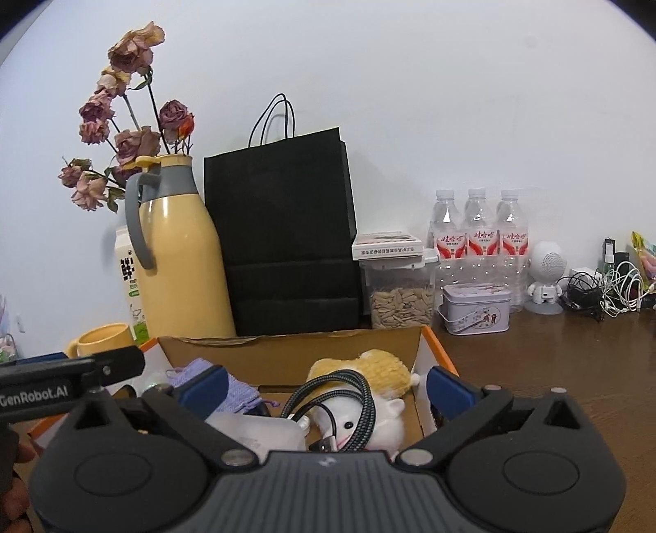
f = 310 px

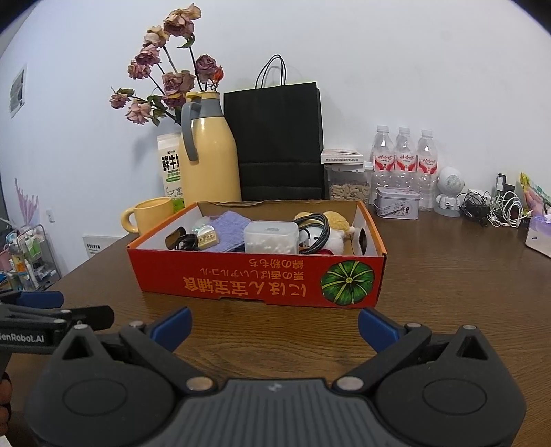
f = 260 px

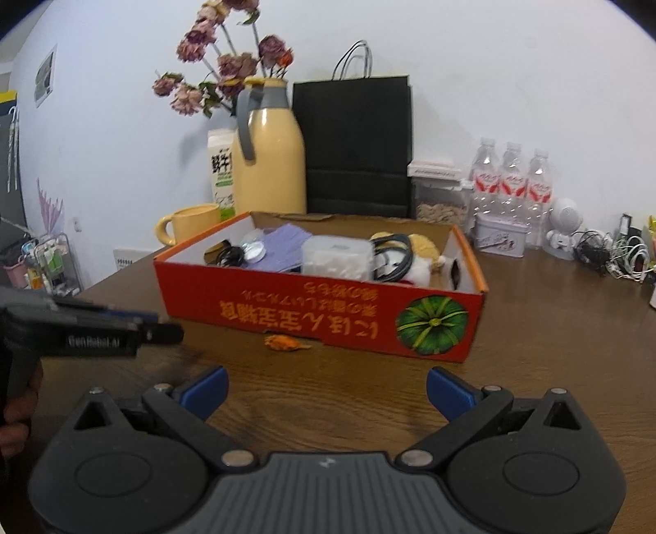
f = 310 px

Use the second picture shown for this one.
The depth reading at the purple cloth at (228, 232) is 402 millimetres.
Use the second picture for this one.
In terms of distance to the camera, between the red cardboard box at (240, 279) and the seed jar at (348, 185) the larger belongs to the seed jar.
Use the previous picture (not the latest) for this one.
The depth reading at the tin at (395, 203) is 556 millimetres.
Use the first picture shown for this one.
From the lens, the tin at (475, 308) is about 424 millimetres away.
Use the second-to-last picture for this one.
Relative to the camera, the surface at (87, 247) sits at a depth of 1122 millimetres.
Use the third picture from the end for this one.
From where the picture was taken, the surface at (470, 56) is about 418 millimetres away.
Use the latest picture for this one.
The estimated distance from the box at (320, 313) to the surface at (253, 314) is 68 millimetres.
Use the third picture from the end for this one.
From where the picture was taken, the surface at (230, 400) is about 249 millimetres away.
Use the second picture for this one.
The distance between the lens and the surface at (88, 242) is 1108 millimetres.
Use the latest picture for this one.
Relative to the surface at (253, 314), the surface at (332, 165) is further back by 304 millimetres.
